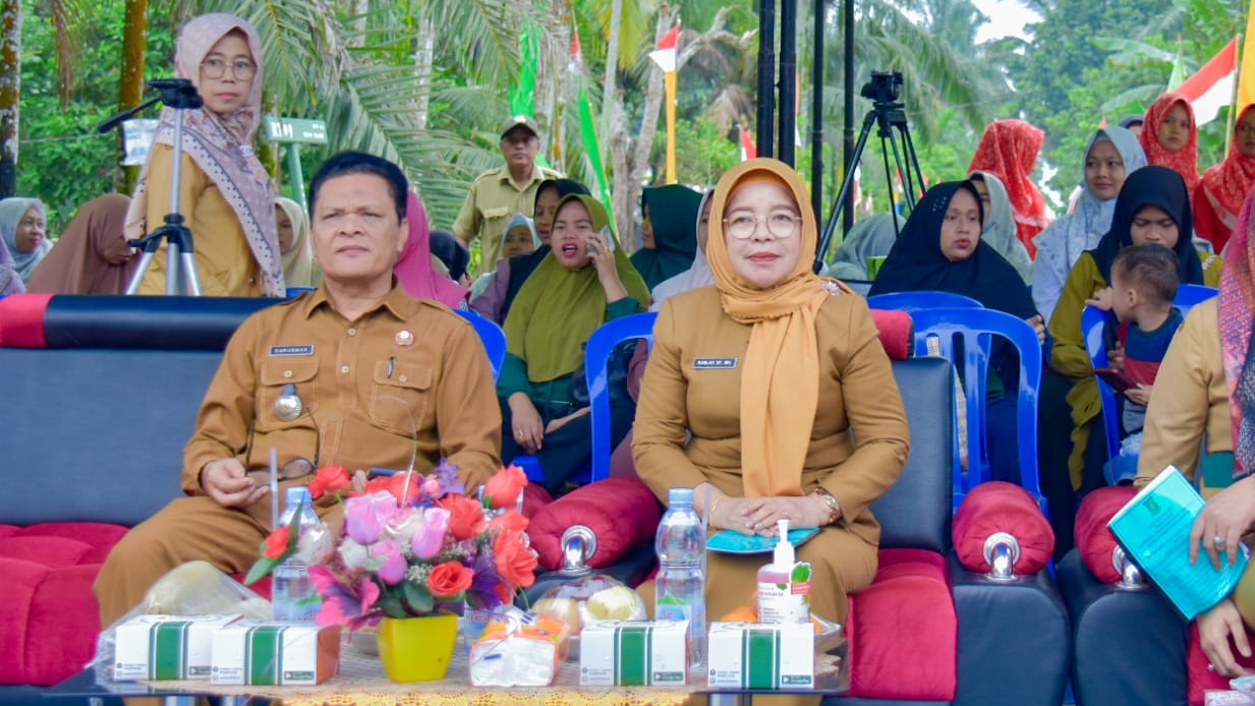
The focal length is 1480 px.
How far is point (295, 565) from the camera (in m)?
2.559
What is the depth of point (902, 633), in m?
3.195
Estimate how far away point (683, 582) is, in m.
2.711
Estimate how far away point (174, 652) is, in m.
2.439
